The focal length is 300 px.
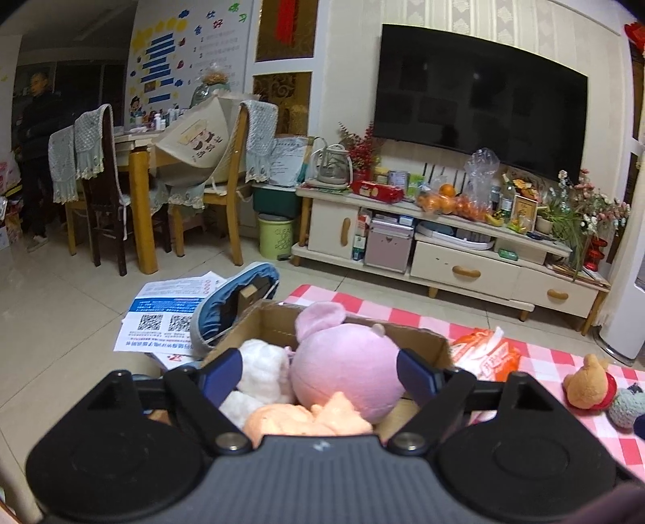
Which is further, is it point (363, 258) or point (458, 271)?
point (363, 258)

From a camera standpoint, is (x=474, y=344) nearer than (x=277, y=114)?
Yes

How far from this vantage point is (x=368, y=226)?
1345mm

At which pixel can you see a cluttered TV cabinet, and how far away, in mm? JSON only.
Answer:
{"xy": [443, 258], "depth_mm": 1256}

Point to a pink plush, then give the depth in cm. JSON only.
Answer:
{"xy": [346, 370], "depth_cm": 23.6}

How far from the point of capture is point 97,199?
3.973ft

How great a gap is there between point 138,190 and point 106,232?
0.359 meters

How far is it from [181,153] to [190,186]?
0.837 ft

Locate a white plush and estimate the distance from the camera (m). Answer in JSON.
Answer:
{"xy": [262, 367], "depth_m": 0.258}

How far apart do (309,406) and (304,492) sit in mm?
215

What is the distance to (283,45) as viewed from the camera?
134.1 cm

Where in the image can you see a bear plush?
(588, 382)

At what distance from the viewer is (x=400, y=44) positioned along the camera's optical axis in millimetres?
1111

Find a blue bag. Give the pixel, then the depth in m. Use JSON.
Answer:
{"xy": [241, 298], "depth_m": 0.526}

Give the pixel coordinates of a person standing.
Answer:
[36, 161]

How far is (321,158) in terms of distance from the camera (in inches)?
54.77

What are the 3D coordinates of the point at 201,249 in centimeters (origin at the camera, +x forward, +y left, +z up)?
(167.8, 70.8, 18.9)

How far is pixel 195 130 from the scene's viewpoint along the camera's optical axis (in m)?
1.121

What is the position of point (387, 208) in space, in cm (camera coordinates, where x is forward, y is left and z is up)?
(126.4, -28.6, 32.0)

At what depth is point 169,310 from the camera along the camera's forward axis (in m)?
0.577

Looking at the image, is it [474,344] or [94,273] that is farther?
[94,273]

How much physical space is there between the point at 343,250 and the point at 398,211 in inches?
13.27

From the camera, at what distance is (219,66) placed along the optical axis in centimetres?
140.1
